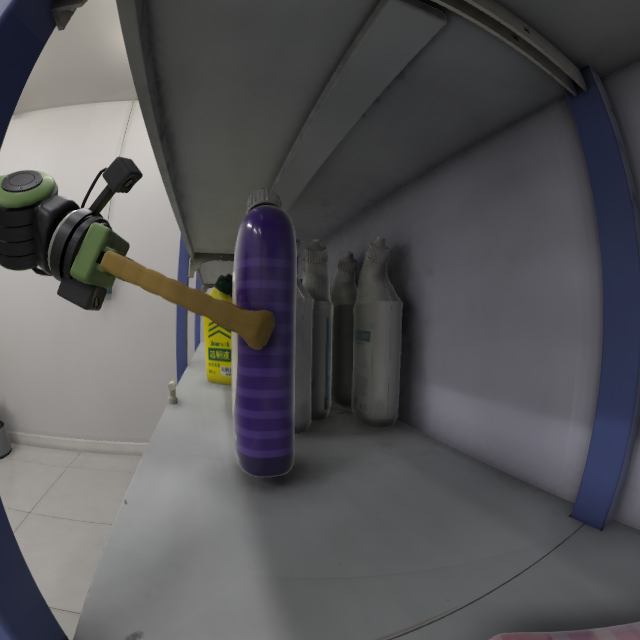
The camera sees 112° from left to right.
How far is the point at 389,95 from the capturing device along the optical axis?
0.227m

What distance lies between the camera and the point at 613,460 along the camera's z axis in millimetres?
137

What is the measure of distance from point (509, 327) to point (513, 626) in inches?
9.32

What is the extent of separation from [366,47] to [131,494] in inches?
14.26

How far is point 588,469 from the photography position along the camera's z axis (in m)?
0.154

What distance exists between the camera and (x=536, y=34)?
118 millimetres

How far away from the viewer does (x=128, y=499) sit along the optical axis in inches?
7.61

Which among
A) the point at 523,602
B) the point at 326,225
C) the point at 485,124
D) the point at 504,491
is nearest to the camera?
the point at 523,602

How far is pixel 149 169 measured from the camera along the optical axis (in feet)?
6.482

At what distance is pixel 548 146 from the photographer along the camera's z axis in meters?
0.202

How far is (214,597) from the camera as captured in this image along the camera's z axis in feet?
0.380

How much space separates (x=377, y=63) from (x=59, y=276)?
294 millimetres

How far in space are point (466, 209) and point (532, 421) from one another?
0.725 ft

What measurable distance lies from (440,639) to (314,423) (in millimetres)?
340

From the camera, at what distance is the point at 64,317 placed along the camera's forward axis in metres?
1.803

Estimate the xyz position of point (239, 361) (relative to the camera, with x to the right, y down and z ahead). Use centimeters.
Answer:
(-6.0, 3.1, 23.9)

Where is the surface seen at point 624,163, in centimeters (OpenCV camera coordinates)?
(20.0, -10.3, 13.1)

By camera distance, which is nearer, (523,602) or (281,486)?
(523,602)

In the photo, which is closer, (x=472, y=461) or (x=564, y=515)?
(x=564, y=515)

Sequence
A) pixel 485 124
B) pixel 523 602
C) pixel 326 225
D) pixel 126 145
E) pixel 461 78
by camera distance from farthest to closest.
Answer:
1. pixel 126 145
2. pixel 326 225
3. pixel 485 124
4. pixel 461 78
5. pixel 523 602

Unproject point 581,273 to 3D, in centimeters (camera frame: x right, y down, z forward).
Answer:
(19.5, -3.5, 18.9)

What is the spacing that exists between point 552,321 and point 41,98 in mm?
3213

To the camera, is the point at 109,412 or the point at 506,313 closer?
the point at 506,313
